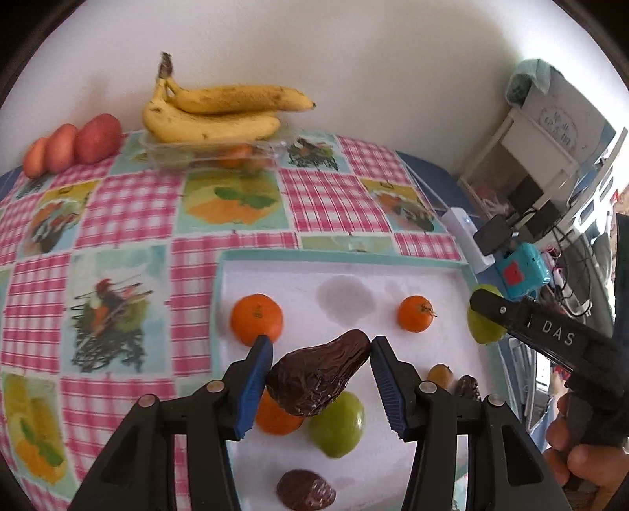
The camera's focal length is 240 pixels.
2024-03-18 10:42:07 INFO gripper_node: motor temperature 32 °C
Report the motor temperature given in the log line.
The motor temperature is 32 °C.

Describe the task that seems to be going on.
A hand-held gripper seems to be picking up or placing a dark, wrinkled date-like fruit over a white tray.

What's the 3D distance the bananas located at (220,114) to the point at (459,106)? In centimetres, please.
roughly 48.9cm

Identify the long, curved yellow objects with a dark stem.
They are bananas.

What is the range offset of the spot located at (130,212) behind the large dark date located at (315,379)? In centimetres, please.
by 9.4cm

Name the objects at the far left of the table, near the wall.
They are three reddish, rounded fruits or vegetables in a row.

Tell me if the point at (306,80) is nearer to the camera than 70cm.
Yes.

